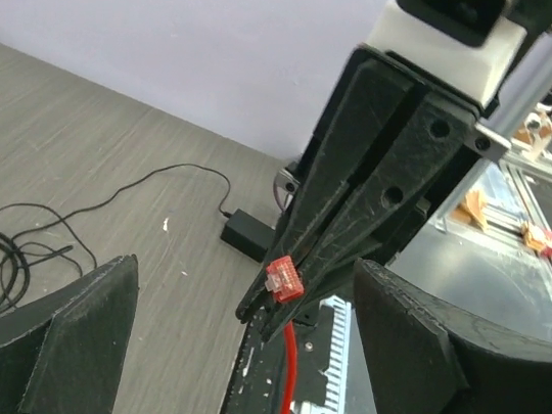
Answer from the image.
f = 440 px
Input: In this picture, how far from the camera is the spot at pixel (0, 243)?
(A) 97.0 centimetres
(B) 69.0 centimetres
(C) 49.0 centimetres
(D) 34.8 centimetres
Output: (C) 49.0 centimetres
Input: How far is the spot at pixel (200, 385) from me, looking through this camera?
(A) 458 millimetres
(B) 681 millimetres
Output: (A) 458 millimetres
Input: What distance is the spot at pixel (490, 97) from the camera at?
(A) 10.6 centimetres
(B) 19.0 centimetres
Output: (B) 19.0 centimetres
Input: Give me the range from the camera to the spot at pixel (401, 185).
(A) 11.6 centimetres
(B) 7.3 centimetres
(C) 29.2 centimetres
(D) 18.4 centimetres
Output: (D) 18.4 centimetres
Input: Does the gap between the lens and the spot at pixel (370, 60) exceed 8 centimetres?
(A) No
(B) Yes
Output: (B) Yes
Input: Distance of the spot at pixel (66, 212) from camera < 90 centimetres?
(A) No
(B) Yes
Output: (B) Yes
